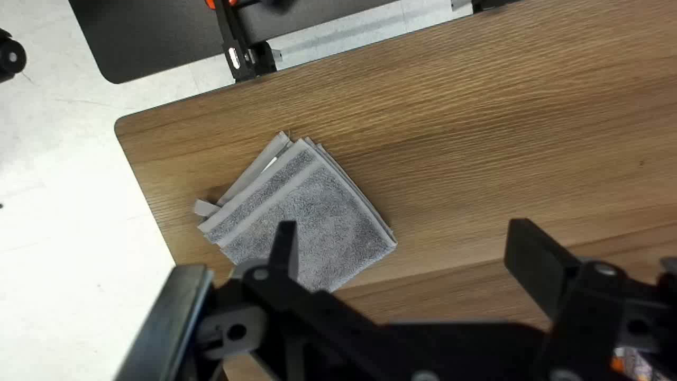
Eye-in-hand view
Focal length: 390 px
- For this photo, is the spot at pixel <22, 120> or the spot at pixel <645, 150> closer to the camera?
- The spot at pixel <645, 150>.
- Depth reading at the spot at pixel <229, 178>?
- Around 46.4cm.
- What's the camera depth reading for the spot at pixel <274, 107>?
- Around 43.1cm.
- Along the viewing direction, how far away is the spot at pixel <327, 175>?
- Around 42.5cm.
